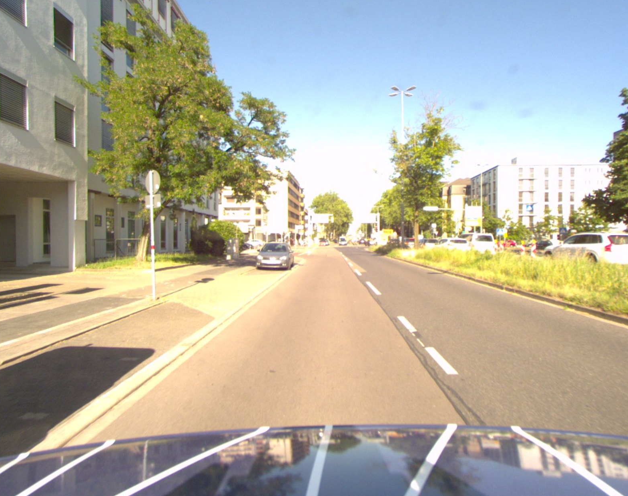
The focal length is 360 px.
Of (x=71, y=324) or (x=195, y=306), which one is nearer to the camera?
(x=71, y=324)

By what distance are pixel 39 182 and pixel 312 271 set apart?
12703mm

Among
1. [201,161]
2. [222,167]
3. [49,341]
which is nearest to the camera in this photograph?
[49,341]

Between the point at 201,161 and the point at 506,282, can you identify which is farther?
the point at 201,161

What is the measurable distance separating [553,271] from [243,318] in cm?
830

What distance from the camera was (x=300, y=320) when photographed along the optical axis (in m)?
7.75

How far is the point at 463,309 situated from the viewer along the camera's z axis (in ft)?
27.1

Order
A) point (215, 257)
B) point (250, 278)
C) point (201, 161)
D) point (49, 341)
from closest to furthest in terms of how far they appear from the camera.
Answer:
point (49, 341) → point (250, 278) → point (201, 161) → point (215, 257)

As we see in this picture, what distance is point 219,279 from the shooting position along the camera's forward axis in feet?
48.7

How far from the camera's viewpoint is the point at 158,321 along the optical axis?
770 cm

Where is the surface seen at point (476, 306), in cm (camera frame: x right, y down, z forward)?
(387, 140, 853)

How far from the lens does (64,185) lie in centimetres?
1613

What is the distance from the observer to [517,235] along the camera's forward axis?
77.3 meters

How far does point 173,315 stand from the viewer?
27.0 ft

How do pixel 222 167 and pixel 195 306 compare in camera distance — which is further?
pixel 222 167

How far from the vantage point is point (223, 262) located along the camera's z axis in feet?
80.4

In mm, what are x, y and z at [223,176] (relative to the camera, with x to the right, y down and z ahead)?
(-3560, -2796, 14402)

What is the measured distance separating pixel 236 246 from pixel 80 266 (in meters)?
12.6

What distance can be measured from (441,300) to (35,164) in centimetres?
1471

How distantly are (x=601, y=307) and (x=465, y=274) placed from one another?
6.96m

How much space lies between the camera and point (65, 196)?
1615 centimetres

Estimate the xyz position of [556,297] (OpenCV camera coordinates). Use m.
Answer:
(5.52, 1.13, 8.07)

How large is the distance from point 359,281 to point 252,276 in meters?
5.07
